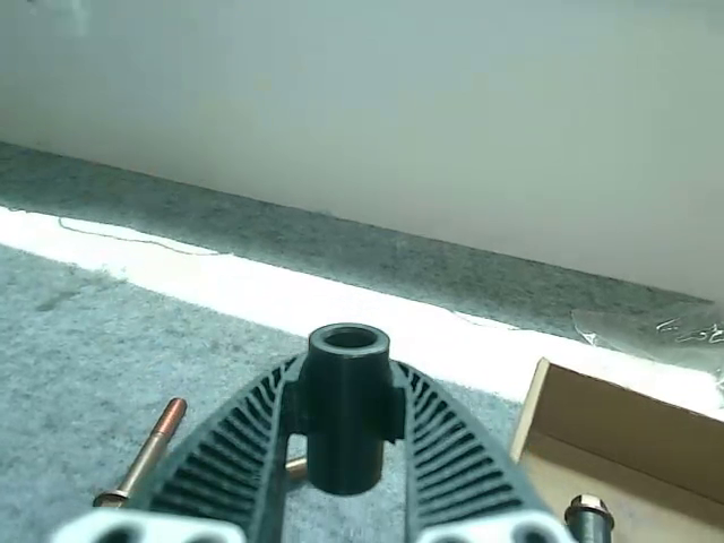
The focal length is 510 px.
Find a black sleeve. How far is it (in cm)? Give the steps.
Position in the image: (345, 402)
Opposite edges: (336, 495), (364, 325)
Size in pixels = sqrt((364 - 336)**2 + (495 - 325)**2) = 172 px
Physical size ~ 4.0 cm
Distance from the camera = focal length * physical size / size in pixels = 510 * 4.0 / 172 = 11.9 cm
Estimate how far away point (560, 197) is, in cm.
43.3
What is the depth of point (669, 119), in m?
0.38
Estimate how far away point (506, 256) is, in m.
0.47
